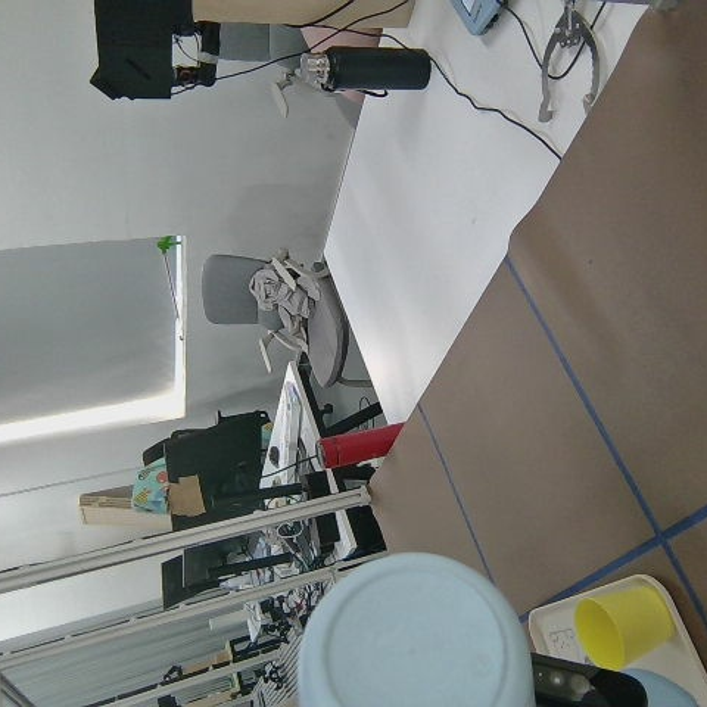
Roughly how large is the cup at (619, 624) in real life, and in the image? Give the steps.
Real size ≈ 9.9 cm
Edges: (581, 644), (664, 603)
Size in the image = √((664 - 581)² + (644 - 603)²) = 93 px
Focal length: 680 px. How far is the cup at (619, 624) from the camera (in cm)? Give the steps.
Depth = focal length × real size / size in the image = 680 × 9.9 / 93 = 72.4 cm
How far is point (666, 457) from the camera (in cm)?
70.5
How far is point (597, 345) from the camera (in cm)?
77.7
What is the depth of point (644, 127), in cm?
66.7
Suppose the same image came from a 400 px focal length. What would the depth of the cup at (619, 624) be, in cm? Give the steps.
Depth = focal length × real size / size in the image = 400 × 9.9 / 93 = 42.6 cm
